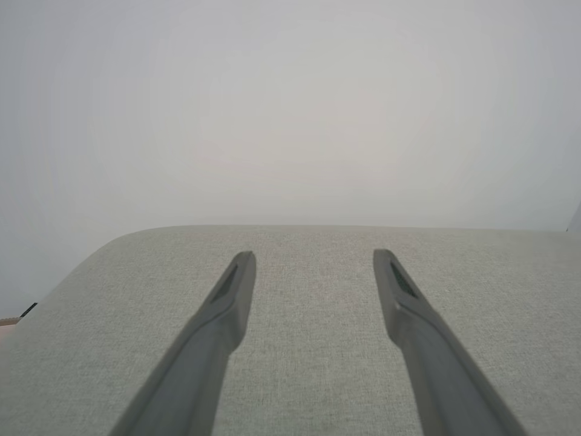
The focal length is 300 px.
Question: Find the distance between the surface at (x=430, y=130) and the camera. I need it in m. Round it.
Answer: 0.57 meters.

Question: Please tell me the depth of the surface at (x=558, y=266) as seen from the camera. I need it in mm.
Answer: 339 millimeters.

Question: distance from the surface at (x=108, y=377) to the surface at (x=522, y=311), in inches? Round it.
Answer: 15 inches.

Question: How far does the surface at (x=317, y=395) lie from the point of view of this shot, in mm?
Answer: 223 millimeters.

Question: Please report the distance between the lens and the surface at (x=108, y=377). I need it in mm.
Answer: 248 millimeters.

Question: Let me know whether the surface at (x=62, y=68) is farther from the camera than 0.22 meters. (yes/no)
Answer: Yes.

